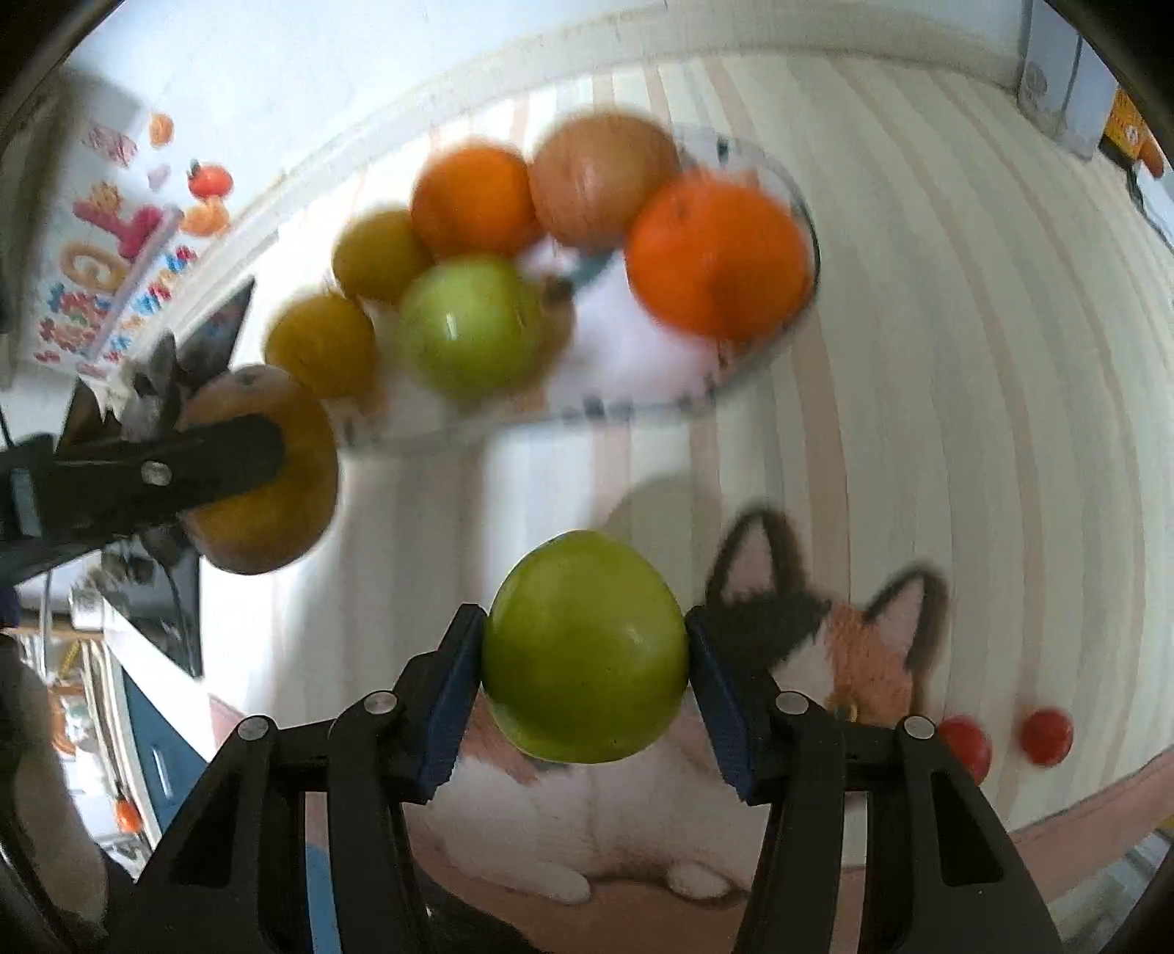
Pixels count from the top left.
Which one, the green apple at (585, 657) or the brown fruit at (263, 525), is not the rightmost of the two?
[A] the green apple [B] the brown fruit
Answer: B
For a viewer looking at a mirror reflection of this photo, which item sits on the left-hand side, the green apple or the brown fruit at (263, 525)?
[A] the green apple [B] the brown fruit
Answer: A
